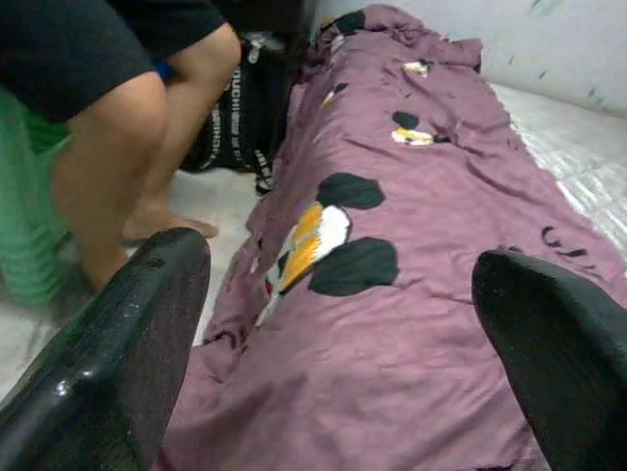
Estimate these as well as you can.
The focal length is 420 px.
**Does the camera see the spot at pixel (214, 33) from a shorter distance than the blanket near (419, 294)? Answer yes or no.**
no

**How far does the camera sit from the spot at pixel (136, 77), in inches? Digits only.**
20.1

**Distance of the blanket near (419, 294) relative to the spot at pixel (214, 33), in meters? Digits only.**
0.654

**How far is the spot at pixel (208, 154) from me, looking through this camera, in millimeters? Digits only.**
1217

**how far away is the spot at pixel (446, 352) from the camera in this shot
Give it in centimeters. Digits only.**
35.2

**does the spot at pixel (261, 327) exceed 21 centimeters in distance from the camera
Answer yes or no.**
yes

